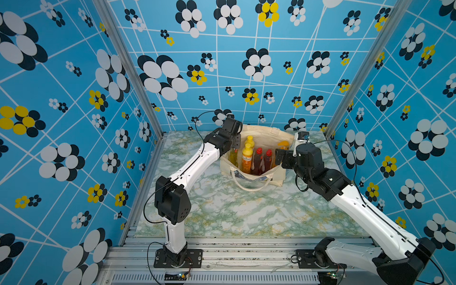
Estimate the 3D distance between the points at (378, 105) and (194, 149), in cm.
102.2
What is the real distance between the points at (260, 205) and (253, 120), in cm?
56.5
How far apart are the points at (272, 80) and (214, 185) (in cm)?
67.1
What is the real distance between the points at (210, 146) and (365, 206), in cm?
46.1
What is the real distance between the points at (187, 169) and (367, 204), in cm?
48.8
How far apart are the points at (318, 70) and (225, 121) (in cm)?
63.3
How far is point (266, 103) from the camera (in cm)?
108.8
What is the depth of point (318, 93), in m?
1.026
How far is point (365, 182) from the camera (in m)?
0.919
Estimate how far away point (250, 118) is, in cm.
118.0
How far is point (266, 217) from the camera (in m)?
0.869
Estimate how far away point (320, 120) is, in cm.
117.5
